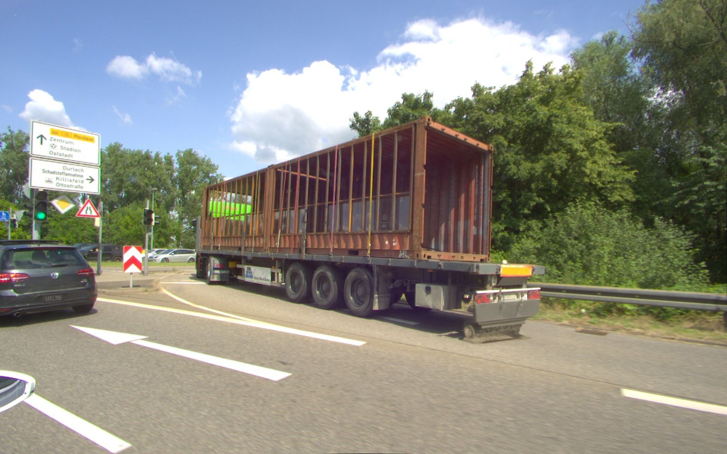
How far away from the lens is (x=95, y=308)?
7.51 metres

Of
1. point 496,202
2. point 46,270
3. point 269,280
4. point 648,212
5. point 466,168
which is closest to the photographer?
point 46,270

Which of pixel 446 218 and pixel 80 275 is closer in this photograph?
pixel 80 275

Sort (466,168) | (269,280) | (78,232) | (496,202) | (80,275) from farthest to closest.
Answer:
(78,232)
(269,280)
(466,168)
(496,202)
(80,275)

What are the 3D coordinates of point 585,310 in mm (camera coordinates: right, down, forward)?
(5356, 1766, 8982)

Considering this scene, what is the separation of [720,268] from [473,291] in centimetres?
1876

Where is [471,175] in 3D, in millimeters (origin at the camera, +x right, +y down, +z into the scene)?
(2567, -1350, 8876)

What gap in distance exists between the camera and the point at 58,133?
14570 millimetres

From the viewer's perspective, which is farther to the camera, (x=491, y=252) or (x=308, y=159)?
(x=308, y=159)

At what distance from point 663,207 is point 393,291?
20.0 meters

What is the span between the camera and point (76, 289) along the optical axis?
22.4 ft

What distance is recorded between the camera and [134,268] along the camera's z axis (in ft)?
36.3

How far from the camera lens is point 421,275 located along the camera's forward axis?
747cm

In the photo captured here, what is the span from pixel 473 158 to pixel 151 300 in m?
8.65

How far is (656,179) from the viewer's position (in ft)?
66.9

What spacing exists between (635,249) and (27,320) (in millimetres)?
17752

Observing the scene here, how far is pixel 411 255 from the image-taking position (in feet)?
23.1

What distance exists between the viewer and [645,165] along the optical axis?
20.9 metres

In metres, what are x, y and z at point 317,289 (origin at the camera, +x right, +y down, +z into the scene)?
(-1.15, 1.31, 9.11)

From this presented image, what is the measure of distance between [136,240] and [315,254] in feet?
258

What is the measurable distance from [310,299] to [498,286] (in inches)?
198

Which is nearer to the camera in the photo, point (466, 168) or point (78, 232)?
point (466, 168)

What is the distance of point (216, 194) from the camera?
14867 millimetres
